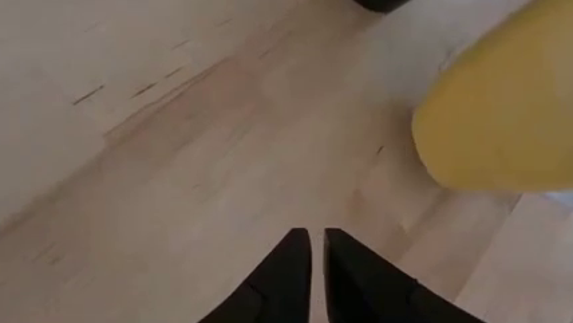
From where this photo was taken, how far away is pixel (473, 229) (cm)? Leave out the unit. 26.5
What is the direct line distance between pixel (402, 188) and pixel (245, 146) (cm)? Leave out the unit. 9.6
If you measured from the camera, would pixel (371, 110) or pixel (76, 215) be closer? pixel (76, 215)
Let me know the depth of pixel (402, 188). (in cm) Leave out the unit. 24.3
What's the range from the camera to pixel (154, 286) (cm)? Leave out the unit. 17.2
Pixel (245, 146) — depth (cm)? Leave out the unit. 20.1
From this vantage point, how far off is pixel (467, 267) (cm)? Leave out the unit. 25.8
What is the distance between pixel (154, 286) and pixel (467, 267), measured point to point (cm)? Leave out the unit. 18.3
